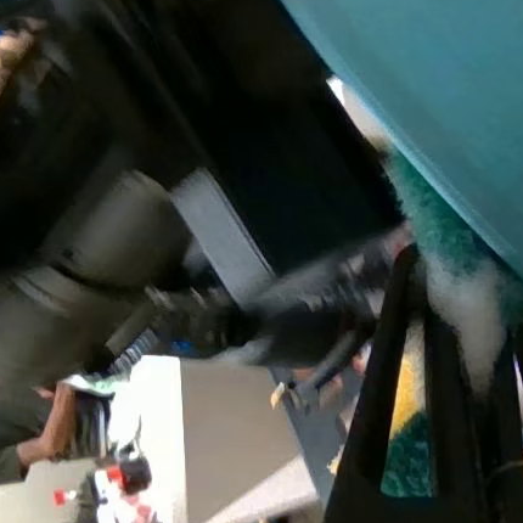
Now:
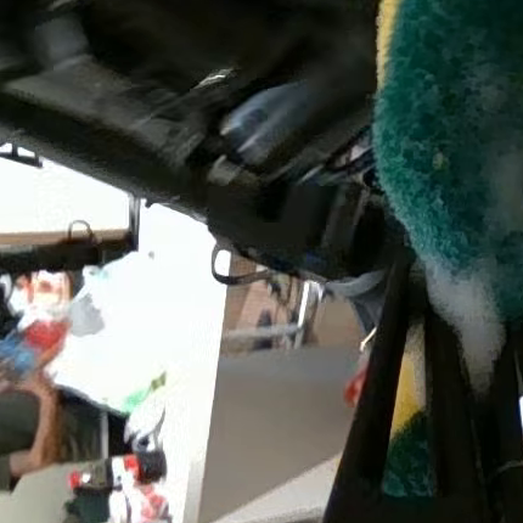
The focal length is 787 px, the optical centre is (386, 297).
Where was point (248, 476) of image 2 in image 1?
[232, 473]
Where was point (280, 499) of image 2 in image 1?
[268, 491]
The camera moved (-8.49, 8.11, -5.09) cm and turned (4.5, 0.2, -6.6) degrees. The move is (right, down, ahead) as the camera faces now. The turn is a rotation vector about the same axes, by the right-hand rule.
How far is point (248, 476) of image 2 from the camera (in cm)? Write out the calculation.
In image 1: (232, 473)
Lens distortion: small
With the camera's turn undone = (232, 473) rotated by (-4.5, -0.2, 6.6) degrees = (203, 520)
Shift in x = 203 − 248 = -45 px
Pixels from centre = 203 − 386 = -183 px
Depth = (focal length × move right − pixels from centre × move ahead) ÷ shift = (787 × (-8.49) − (-183) × (-5.09)) ÷ (-45) = (-6681.63 − 931.47) ÷ (-45) = -7613.1 ÷ (-45) = 169.2 cm
